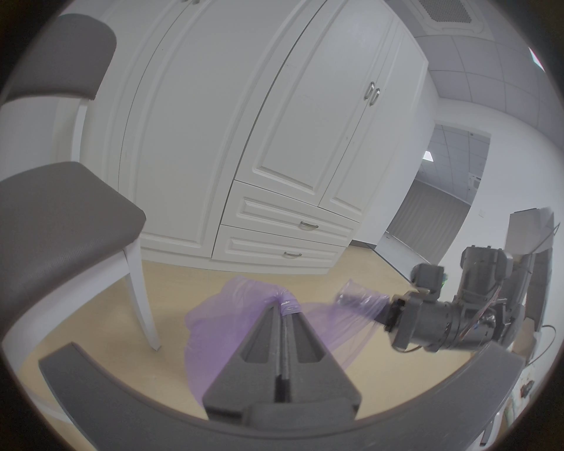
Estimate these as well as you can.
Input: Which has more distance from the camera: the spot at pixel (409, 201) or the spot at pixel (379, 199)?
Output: The spot at pixel (409, 201) is farther.
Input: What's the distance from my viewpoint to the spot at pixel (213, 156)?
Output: It's roughly 442 millimetres from the lens.
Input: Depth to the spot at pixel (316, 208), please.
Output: Its depth is about 705 millimetres.
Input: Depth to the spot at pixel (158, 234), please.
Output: Its depth is about 493 millimetres.
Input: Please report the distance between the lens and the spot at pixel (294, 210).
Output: About 665 millimetres from the camera.
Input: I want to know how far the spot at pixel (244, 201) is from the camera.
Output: 562 millimetres from the camera.
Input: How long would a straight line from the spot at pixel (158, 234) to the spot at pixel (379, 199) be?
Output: I get 2188 millimetres.
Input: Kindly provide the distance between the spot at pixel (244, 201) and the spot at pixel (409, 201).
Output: The distance is about 7423 millimetres.
